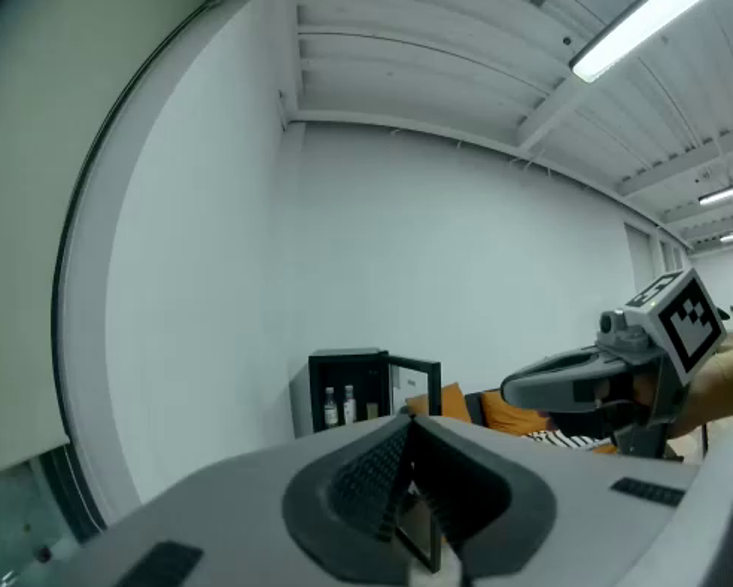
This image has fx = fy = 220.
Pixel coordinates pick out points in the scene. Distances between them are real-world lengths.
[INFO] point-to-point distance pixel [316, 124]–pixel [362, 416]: 2.1 m
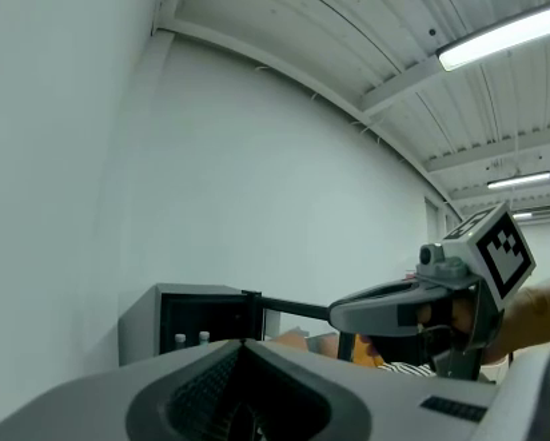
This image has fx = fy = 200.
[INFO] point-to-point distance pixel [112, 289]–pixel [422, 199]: 4.2 m
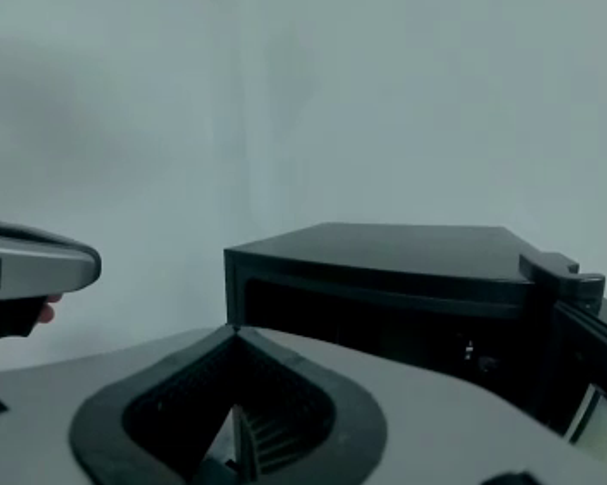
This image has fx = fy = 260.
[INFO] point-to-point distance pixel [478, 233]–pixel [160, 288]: 0.7 m
